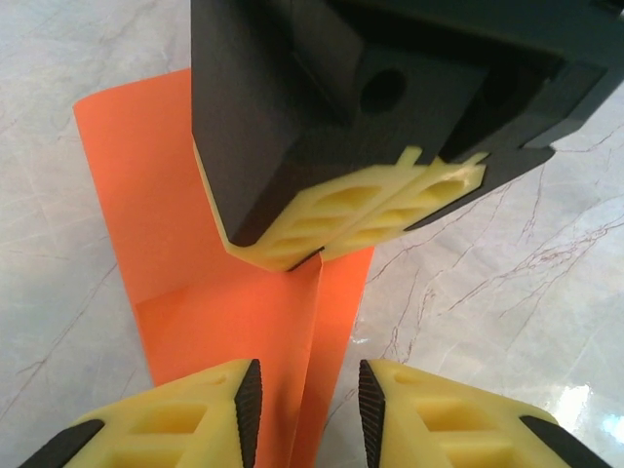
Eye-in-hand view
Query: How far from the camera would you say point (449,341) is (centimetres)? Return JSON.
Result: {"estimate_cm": 11.8}
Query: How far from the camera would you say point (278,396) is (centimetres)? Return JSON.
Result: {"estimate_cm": 10.8}
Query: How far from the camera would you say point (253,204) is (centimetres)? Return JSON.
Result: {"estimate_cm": 6.0}
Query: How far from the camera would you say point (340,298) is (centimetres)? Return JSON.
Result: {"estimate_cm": 12.3}
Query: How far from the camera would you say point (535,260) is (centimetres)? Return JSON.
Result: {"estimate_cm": 13.1}
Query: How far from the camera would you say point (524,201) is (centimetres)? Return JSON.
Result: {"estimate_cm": 14.2}
